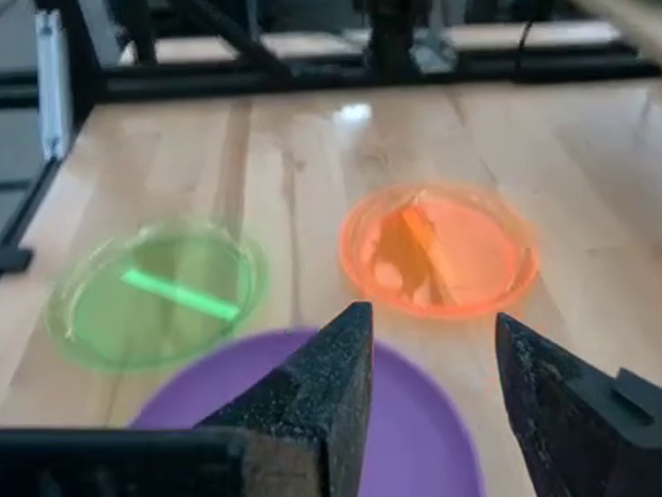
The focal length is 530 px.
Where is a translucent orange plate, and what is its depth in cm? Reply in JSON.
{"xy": [441, 259], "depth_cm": 41.3}
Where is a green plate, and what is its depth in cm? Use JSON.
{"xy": [159, 293], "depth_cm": 38.4}
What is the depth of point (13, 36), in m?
2.809
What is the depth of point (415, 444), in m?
0.289
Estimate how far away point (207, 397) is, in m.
0.307
